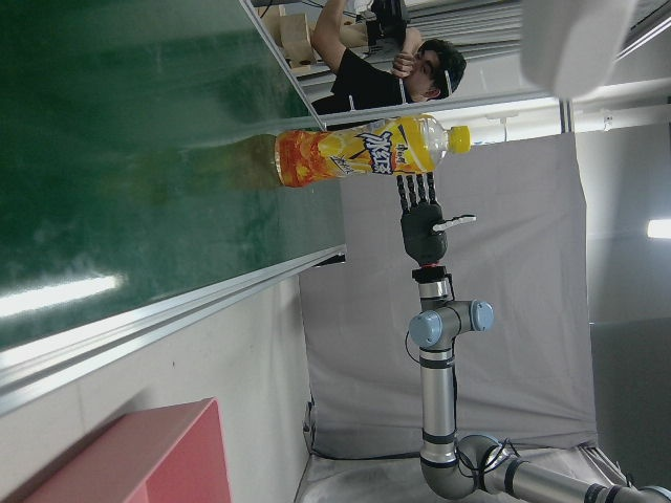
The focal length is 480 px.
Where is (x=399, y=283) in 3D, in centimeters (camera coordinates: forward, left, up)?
(159.0, -20.7, -10.6)

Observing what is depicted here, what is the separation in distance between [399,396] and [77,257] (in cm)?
155.7

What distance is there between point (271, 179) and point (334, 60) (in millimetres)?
1372

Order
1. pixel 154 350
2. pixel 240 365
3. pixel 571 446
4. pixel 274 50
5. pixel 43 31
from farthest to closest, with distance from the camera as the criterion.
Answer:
1. pixel 571 446
2. pixel 240 365
3. pixel 154 350
4. pixel 274 50
5. pixel 43 31

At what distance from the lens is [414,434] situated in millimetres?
1596

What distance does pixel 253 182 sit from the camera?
1.410 feet

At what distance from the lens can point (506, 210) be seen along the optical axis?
1542mm

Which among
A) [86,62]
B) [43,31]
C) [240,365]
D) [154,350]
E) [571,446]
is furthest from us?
[571,446]

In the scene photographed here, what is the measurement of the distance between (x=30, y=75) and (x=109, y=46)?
0.196 feet

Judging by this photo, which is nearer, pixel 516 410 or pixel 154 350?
pixel 154 350

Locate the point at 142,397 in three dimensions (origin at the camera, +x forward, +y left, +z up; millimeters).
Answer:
(593, 239, -180)

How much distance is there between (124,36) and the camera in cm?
22.6

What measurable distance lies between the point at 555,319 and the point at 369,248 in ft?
2.077

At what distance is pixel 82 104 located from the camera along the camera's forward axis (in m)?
0.188

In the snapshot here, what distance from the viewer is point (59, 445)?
44.1cm

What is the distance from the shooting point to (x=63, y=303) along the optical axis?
0.552 ft

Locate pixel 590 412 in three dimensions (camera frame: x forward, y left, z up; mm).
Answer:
(1556, -819, -520)

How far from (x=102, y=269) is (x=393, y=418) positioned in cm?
156.3

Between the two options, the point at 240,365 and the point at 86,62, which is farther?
the point at 240,365

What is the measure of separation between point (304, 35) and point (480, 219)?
0.883 meters

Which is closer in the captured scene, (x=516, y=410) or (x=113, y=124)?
(x=113, y=124)

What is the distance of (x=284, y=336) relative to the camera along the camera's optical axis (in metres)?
1.352

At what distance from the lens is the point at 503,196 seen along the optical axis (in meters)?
1.539
